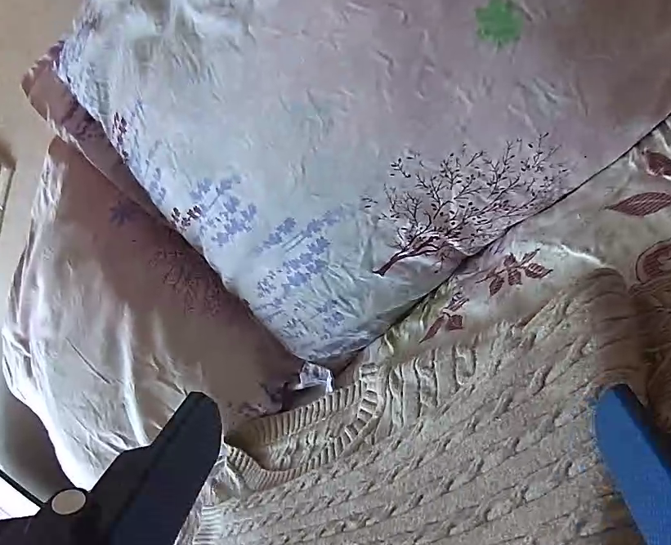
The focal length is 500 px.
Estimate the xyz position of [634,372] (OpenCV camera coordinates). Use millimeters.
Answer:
(100, 35, 147)

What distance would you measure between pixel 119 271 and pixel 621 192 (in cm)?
38.3

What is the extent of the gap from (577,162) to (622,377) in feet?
0.473

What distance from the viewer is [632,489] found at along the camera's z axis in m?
0.083

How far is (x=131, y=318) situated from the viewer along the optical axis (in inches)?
16.33

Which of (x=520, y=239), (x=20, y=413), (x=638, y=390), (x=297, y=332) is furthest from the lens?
(x=20, y=413)

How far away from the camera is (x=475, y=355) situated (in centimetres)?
24.6

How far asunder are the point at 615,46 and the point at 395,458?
0.784ft

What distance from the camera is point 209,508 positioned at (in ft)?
1.442

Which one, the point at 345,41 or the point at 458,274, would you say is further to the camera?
the point at 458,274

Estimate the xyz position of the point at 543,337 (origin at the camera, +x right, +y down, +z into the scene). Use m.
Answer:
(0.082, 0.026, 0.188)

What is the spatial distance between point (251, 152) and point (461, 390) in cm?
18.1

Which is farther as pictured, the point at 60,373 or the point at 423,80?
the point at 60,373

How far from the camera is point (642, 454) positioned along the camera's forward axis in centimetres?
8.1

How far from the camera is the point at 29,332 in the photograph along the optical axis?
1.693ft

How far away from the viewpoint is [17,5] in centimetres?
40.6

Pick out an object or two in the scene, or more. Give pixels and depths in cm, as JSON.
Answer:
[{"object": "sweater", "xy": [427, 508], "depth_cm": 20.3}]

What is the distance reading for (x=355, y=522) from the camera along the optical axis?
0.796ft
